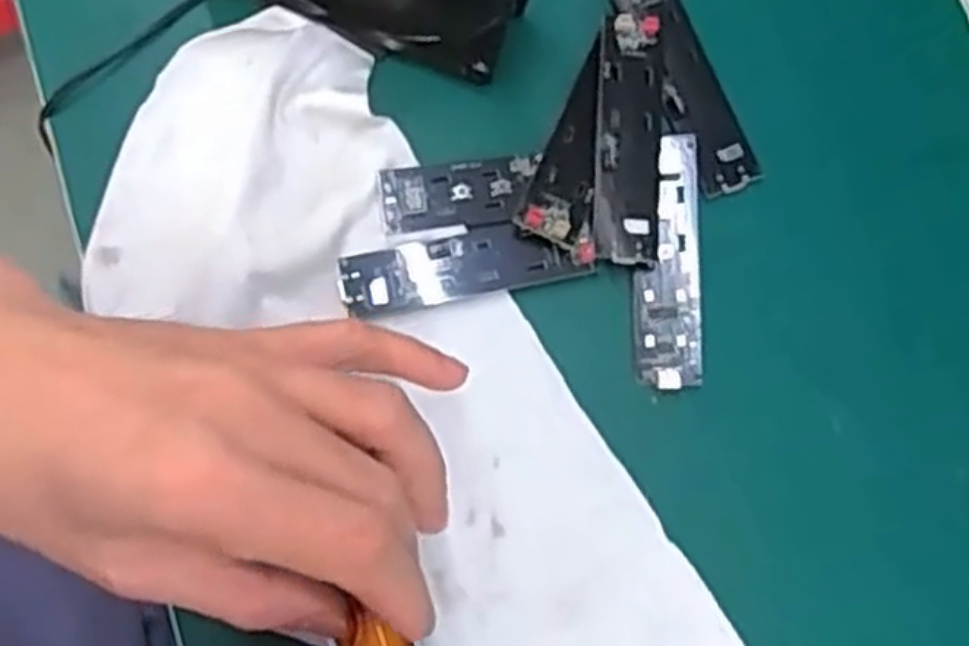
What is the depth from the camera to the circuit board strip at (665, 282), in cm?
36.6
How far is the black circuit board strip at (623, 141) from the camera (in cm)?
37.0
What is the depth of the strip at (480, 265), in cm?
36.2
